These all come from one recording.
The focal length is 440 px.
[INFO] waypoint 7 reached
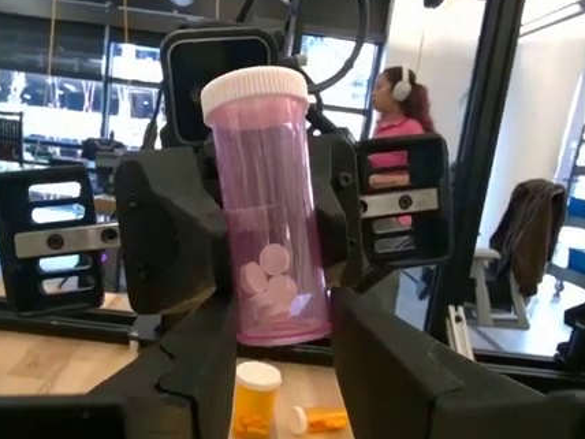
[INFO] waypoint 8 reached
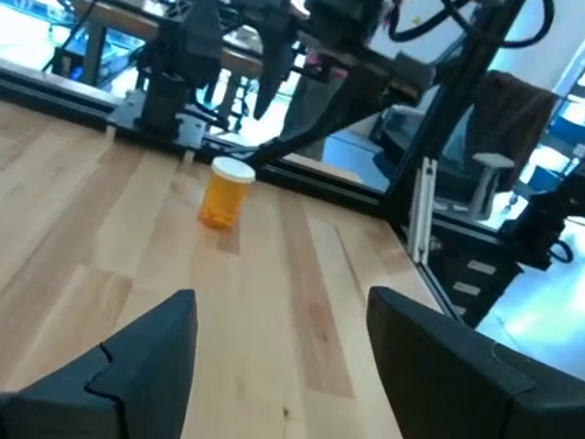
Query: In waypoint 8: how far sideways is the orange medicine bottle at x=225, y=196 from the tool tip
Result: Roughly 26 millimeters left for the orange medicine bottle at x=225, y=196.
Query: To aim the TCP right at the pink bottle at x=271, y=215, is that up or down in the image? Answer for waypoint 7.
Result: The answer is up.
